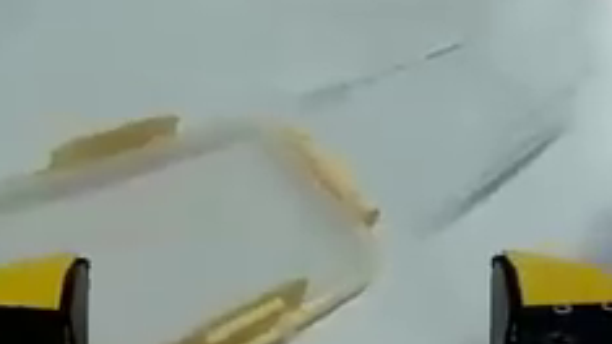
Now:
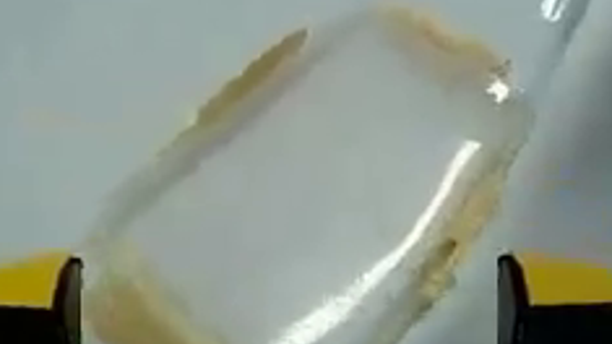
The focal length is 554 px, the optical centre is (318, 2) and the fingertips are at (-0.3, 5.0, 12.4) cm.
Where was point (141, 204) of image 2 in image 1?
out of view
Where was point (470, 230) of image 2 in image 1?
out of view
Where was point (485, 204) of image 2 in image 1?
[275, 334]
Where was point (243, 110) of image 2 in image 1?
[96, 172]
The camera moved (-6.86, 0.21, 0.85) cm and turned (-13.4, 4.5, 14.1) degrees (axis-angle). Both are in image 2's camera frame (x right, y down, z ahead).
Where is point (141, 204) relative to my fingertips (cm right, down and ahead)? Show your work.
Same point in image 1: out of view, so can't triangulate
Depth ≈ 18.6 cm
Right of the camera ≈ -6.5 cm
Down from the camera ≈ 7.4 cm
From the fingertips = (right, down, depth) − fingertips = (-6.5, 7.4, 18.6) − (-0.3, 5.0, 12.4) = (-6.2, 2.4, 6.2) cm
Between the fingers? no
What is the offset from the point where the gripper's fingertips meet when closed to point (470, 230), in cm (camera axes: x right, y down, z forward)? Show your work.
Same point in image 1: out of view, so can't triangulate
Depth ≈ 19.4 cm
Right of the camera ≈ 5.8 cm
Down from the camera ≈ 8.8 cm
From the fingertips = (right, down, depth) − fingertips = (5.8, 8.8, 19.4) − (-0.3, 5.0, 12.4) = (6.1, 3.8, 7.0) cm
Between the fingers? no
